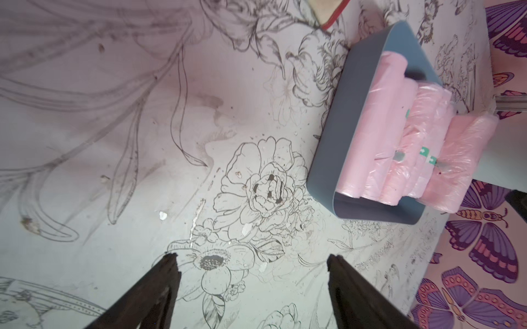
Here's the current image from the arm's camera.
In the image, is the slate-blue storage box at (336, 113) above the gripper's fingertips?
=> Yes.
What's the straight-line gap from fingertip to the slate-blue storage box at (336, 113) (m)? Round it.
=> About 0.16 meters straight-line.
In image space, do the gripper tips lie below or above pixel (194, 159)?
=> The gripper tips appear below pixel (194, 159) in the image.
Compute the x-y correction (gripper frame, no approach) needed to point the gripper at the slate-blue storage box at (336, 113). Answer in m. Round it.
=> Shift 0.08 meters to the right and 0.04 meters up.
